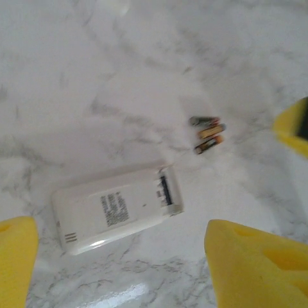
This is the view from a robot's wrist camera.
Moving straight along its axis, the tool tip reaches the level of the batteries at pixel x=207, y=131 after 0.21 meters.
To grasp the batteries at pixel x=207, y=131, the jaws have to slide right.
